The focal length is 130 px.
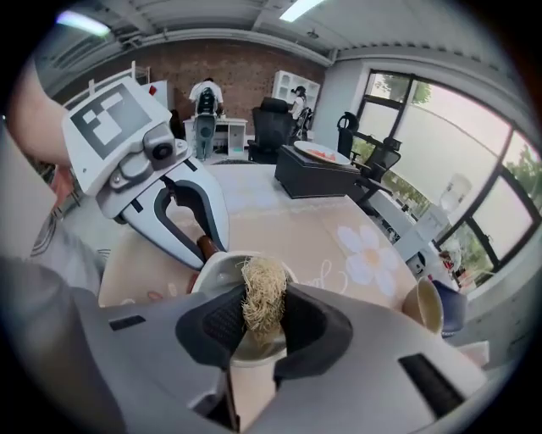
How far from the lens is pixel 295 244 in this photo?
216mm

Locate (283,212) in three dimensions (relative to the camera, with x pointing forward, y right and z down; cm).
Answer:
(27.0, 3.4, -1.5)

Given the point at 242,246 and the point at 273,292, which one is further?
the point at 242,246

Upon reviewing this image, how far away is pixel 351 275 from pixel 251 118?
327.6 centimetres

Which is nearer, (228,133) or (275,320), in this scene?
(275,320)

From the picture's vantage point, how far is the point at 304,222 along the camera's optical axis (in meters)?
0.26

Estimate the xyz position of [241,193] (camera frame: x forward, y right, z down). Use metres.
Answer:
(0.291, -0.060, -0.060)

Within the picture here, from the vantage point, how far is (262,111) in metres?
1.25

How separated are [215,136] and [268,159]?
166.9cm

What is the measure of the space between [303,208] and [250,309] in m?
0.25

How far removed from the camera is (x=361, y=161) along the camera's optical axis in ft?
7.19

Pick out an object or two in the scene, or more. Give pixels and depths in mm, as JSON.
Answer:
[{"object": "straw-coloured fibre scrubber", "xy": [264, 292], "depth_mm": 85}]

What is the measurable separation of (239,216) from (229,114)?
3074 millimetres

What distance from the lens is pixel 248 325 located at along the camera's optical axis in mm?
83

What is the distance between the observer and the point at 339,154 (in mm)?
310

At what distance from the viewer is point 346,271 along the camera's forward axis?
19.1cm

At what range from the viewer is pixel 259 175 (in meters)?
0.37

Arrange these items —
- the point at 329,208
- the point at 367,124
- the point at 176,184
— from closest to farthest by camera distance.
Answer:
the point at 176,184 → the point at 329,208 → the point at 367,124
